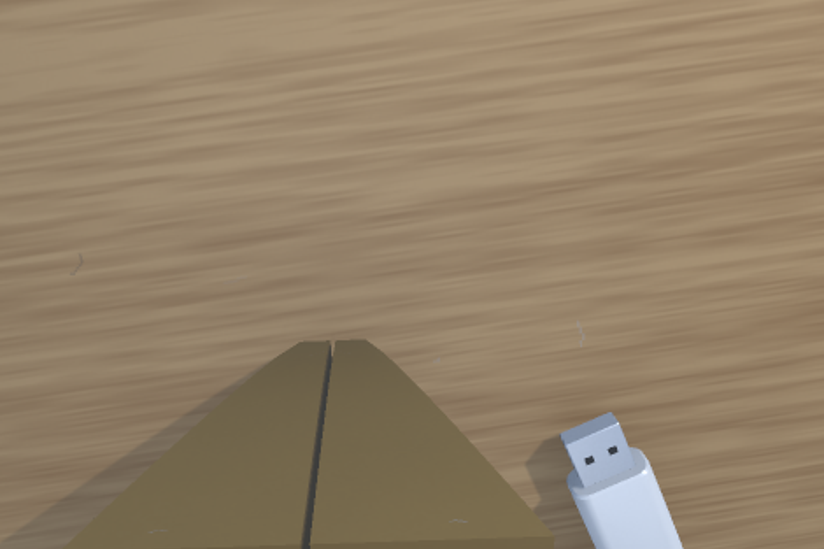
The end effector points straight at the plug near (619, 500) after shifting 6 cm right and 3 cm down.
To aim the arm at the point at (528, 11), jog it 4 cm right and 7 cm up.
